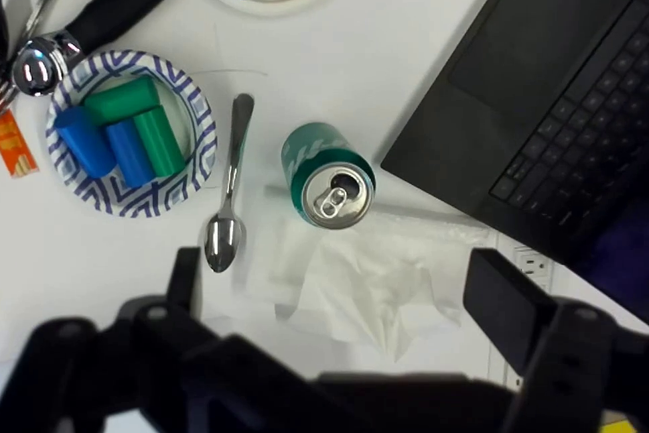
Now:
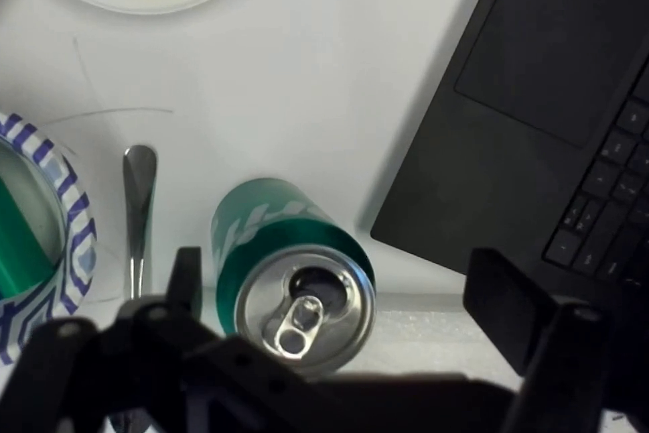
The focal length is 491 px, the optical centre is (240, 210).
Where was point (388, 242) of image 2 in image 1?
[391, 172]
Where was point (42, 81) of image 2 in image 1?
[191, 47]
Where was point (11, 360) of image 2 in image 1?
[160, 213]
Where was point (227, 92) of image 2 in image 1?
[303, 65]
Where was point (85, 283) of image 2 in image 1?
[207, 174]
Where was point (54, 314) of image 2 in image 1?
[188, 189]
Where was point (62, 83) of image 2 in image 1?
[203, 50]
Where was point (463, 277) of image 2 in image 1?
[436, 200]
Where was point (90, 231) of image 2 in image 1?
[214, 143]
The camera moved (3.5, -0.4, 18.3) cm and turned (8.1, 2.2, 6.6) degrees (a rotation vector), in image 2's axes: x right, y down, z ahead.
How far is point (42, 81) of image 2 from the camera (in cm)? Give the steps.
Match in image 1: (191, 47)
Lens distortion: small
With the camera's turn undone = (191, 47) rotated by (-8.1, -2.2, -6.6) degrees = (160, 128)
Disparity in x = 160 - 42 = 118 px
Pixels from centre = 160 - 240 = -80 px
Depth = (focal length * move right - pixels from centre * move ahead) / disparity = (491 * 3.5 - (-80) * 18.3) / 118 = (1718.5 - (-1464)) / 118 = 3182.5 / 118 = 27.0 cm
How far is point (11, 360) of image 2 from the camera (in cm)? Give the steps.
Match in image 1: (160, 213)
Lens distortion: small
With the camera's turn undone = (160, 213) rotated by (-8.1, -2.2, -6.6) degrees = (144, 294)
Disparity in x = 144 - 11 = 133 px
Pixels from centre = 144 - 240 = -96 px
Depth = (focal length * move right - pixels from centre * move ahead) / disparity = (491 * 3.5 - (-96) * 18.3) / 133 = (1718.5 - (-1756.8)) / 133 = 3475.3 / 133 = 26.1 cm
